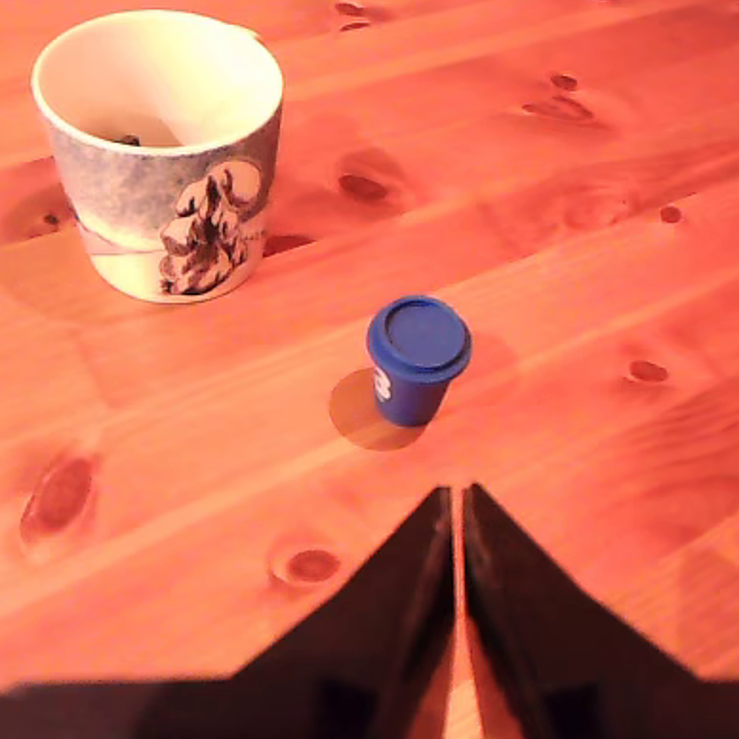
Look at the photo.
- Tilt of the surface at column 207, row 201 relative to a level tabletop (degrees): 85
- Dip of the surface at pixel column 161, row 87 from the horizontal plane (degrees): 86
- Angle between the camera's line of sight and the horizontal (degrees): 53
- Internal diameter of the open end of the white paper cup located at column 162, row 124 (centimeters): 7.7
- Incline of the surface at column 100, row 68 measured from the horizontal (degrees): 82
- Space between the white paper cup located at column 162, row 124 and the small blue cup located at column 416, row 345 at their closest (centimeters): 6.2
